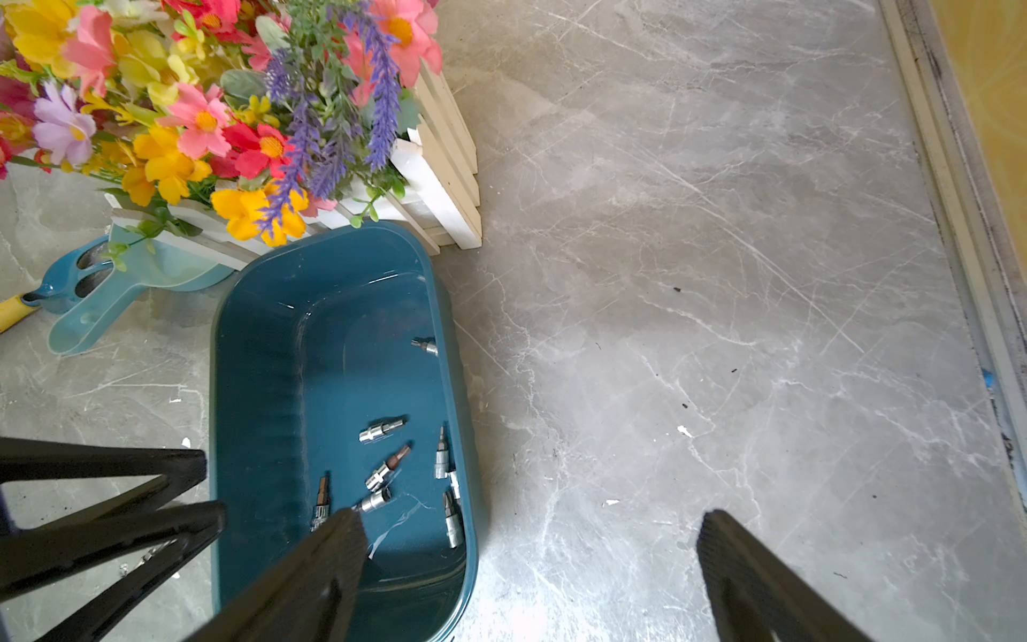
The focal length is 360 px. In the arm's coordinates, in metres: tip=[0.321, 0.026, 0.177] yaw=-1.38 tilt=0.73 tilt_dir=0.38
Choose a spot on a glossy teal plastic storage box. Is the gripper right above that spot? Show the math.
Glossy teal plastic storage box: at (319, 366)
Spot straight below the gripper: (566, 462)
Gap right in the image ≈ -0.206 m
Gap up in the image ≈ 0.066 m
Image right, in the arm's axes = (cos(yaw), sin(yaw)) = (cos(-1.38), sin(-1.38)) = (0.190, -0.982)
Image up, in the arm's axes = (-sin(yaw), cos(yaw)) = (0.982, 0.190)
Move = gap right × image right + gap up × image up = -0.206 × (0.190, -0.982) + 0.066 × (0.982, 0.190) = (0.026, 0.215) m
Goal = tip + move = (0.321, 0.026) + (0.026, 0.215) = (0.347, 0.241) m
Length of the move = √(0.026² + 0.215²) = 0.217 m
Lined up (within 0.02 m)? 0.217 ≥ 0.02, so no
